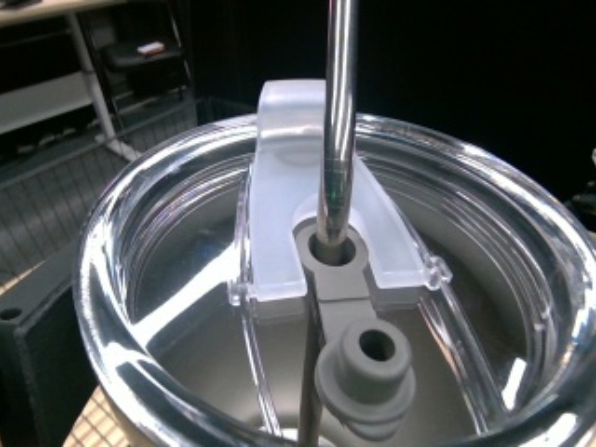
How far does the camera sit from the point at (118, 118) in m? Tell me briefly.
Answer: It's about 2.05 m away.
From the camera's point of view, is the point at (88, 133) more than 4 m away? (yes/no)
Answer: No.
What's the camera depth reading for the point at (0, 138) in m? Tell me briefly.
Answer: Estimated at 1.87 m.
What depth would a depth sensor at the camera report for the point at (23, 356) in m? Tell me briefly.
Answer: 0.06 m.
